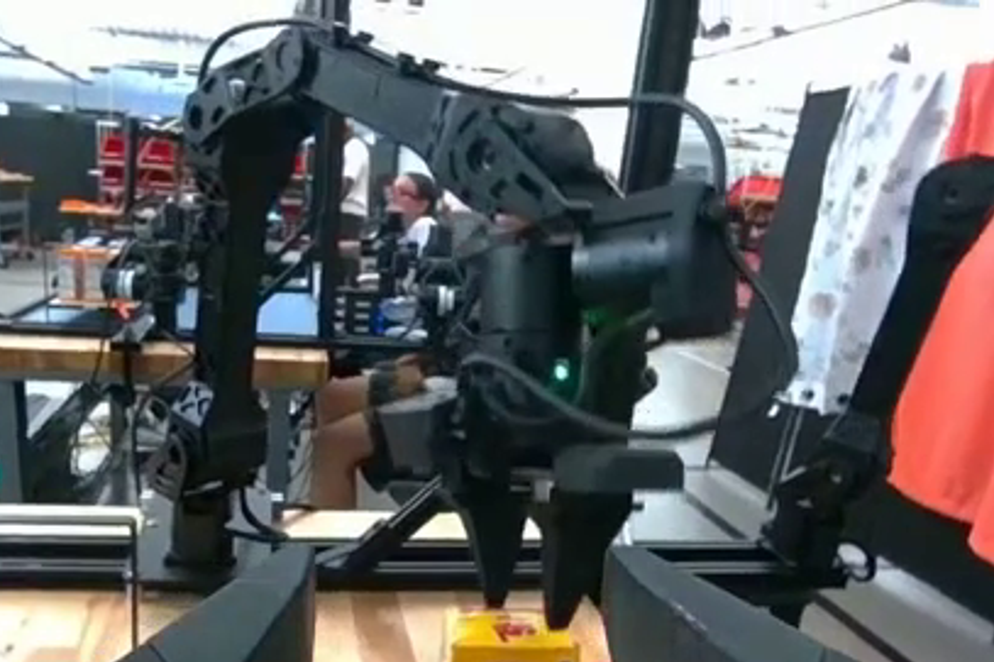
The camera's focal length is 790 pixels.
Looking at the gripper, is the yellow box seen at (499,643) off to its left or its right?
Right.
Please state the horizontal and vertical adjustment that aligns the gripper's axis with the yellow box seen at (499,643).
4.5 cm to the right, then 19.5 cm down.
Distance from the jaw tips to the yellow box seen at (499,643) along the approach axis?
27.6 cm.
